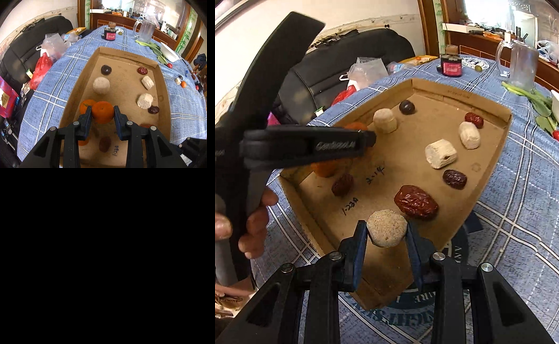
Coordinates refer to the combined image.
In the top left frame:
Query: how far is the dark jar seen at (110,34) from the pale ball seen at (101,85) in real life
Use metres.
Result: 0.279 metres
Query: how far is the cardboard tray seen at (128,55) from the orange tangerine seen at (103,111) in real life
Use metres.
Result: 0.194 metres
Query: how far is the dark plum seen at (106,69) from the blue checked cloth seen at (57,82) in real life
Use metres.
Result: 0.128 metres
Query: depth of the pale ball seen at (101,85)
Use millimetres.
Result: 155 millimetres
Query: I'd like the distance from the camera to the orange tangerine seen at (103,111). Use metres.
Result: 0.101 metres
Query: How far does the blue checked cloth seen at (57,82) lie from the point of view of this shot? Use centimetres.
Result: 17.5 centimetres
